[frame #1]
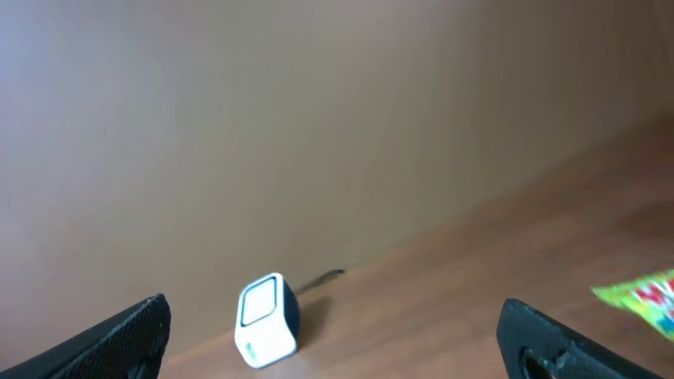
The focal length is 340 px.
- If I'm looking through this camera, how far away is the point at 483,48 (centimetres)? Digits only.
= 56.1
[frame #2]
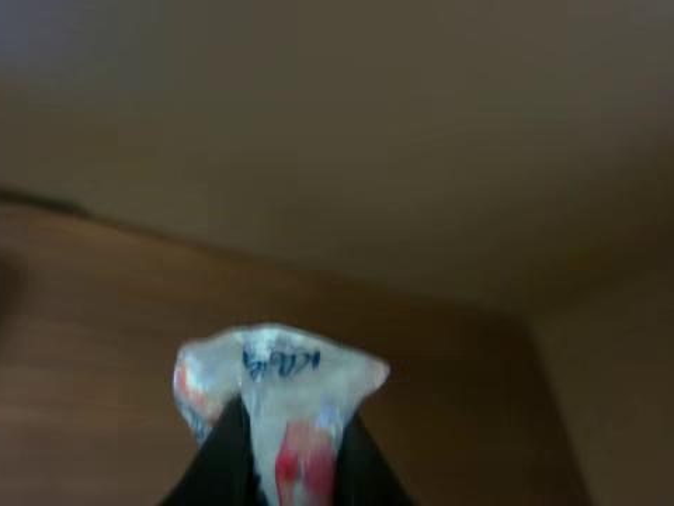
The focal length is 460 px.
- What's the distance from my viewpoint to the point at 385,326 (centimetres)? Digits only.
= 56.2
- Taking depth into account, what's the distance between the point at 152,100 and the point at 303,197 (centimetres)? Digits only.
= 15.4
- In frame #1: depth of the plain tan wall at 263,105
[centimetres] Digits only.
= 58.7
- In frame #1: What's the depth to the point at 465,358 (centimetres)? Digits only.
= 35.1
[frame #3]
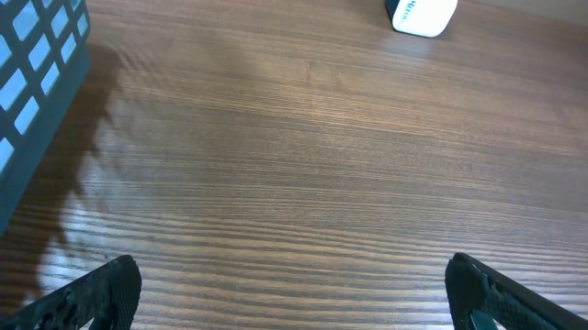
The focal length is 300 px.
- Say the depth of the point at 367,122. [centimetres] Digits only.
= 33.2
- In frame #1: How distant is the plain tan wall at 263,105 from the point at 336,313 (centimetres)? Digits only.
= 36.8
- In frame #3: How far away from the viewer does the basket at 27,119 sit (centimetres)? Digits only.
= 19.1
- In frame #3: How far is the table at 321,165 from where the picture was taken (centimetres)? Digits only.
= 28.5
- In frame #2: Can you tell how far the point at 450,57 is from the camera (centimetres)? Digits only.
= 29.9
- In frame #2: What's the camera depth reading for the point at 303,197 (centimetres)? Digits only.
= 40.8
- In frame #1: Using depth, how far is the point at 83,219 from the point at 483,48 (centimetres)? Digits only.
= 78.4
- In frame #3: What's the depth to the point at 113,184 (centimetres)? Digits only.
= 23.2
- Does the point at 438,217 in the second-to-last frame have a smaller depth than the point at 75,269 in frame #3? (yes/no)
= No.
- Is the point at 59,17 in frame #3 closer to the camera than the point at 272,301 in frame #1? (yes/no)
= Yes.
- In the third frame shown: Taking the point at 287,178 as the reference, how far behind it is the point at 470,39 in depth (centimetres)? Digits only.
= 22.9
